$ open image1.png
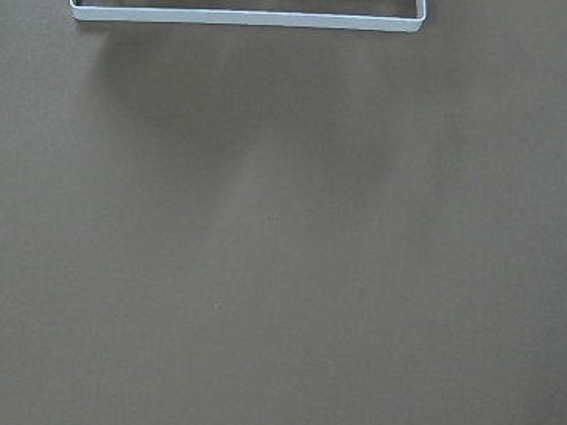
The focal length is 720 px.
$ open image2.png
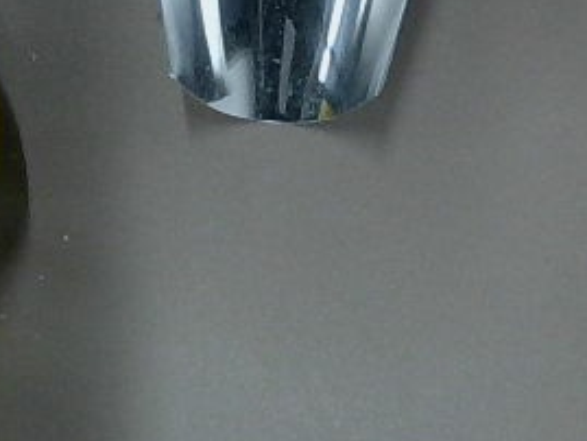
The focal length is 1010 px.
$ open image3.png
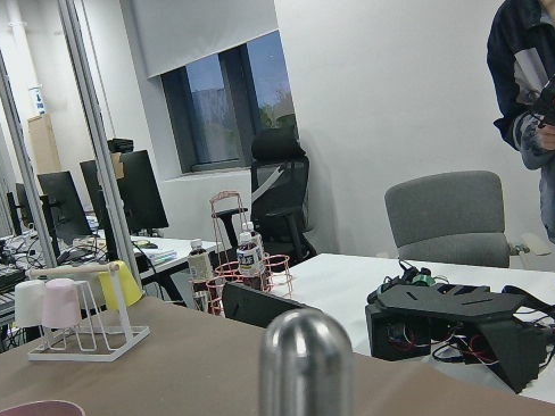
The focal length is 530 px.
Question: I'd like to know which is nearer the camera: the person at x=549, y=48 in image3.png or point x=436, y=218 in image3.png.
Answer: The person at x=549, y=48 in image3.png

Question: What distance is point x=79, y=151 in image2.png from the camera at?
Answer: Roughly 0.35 metres

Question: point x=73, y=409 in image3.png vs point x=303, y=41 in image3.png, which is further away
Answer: Point x=303, y=41 in image3.png

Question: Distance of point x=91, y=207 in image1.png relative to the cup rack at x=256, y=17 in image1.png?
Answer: Roughly 0.16 metres

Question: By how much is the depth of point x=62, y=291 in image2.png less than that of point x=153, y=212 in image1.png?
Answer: 0.06 metres

